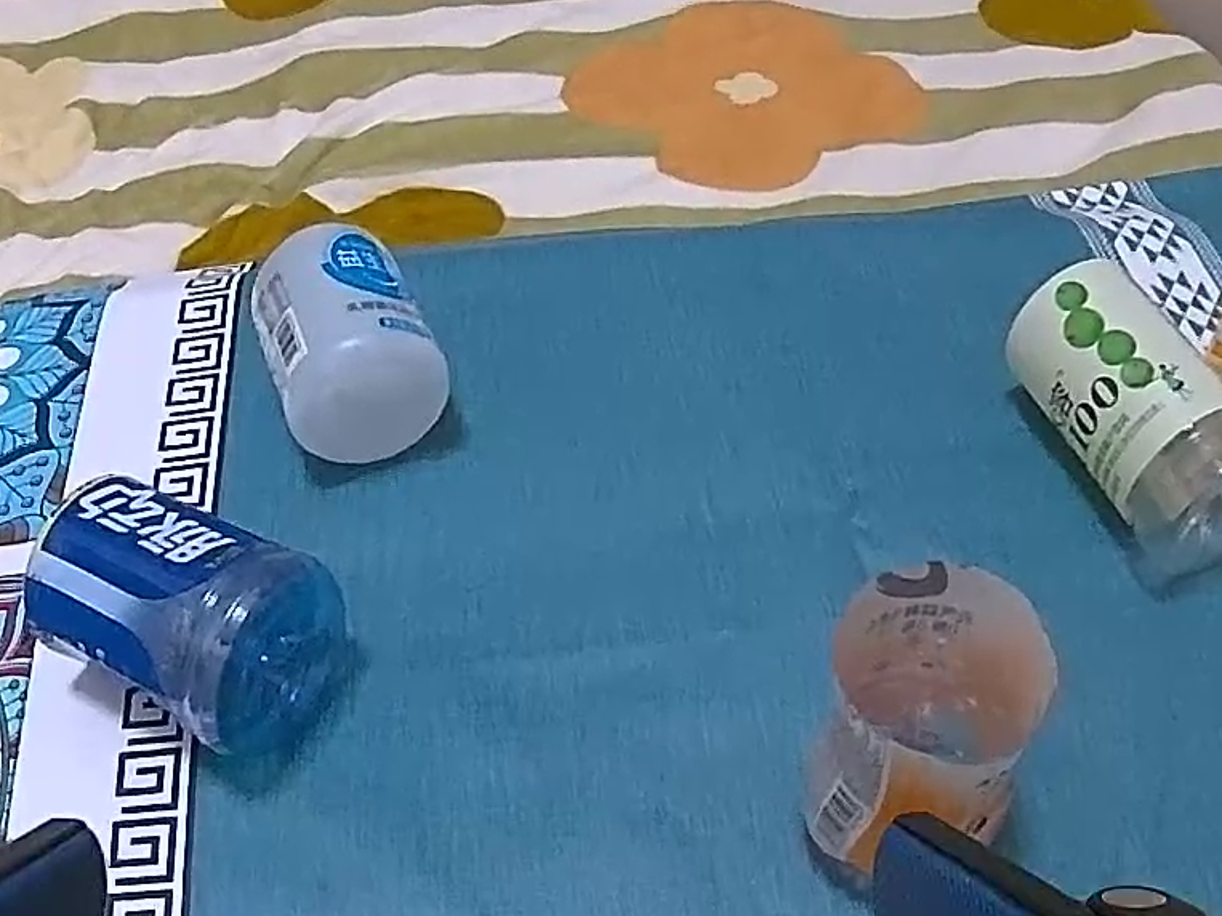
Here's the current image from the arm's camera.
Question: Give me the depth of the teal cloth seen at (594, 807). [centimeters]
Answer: 35.7 cm

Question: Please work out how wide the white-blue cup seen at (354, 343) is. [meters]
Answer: 0.058 m

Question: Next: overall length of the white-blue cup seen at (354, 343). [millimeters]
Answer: 93 mm

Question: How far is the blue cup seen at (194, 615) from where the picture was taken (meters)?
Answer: 0.338 m

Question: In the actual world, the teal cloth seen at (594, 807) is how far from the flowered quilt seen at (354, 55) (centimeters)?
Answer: 83.2 cm

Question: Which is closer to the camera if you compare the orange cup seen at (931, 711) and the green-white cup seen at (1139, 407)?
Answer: the orange cup

